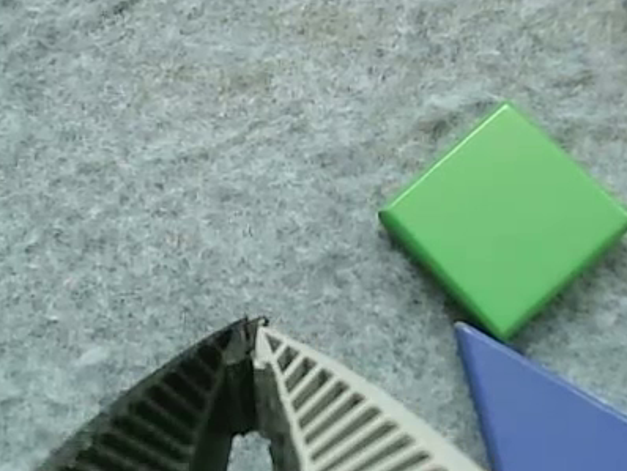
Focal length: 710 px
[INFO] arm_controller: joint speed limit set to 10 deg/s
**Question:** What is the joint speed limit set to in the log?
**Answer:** 10 deg/s

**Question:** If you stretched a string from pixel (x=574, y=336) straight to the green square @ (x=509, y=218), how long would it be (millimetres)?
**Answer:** 27 mm

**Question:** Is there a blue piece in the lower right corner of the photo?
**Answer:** Yes, there is.

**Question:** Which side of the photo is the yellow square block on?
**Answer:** The square block is green, not yellow, and it is on the right side.

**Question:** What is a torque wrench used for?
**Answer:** A torque wrench is used to tighten a bolt or nut to a set torque.

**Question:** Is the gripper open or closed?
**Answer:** The gripper is closed, with its fingertips together.

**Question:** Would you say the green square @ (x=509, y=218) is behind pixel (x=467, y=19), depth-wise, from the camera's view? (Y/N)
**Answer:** N

